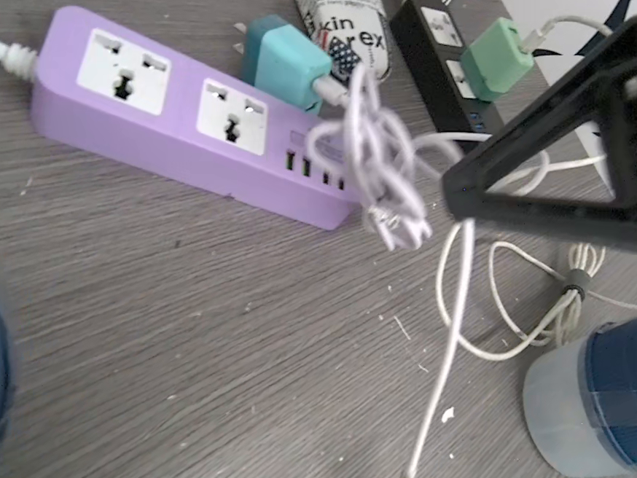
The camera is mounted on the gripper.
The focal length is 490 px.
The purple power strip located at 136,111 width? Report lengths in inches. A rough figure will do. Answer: around 2 in
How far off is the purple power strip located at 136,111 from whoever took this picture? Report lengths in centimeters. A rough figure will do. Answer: around 22 cm
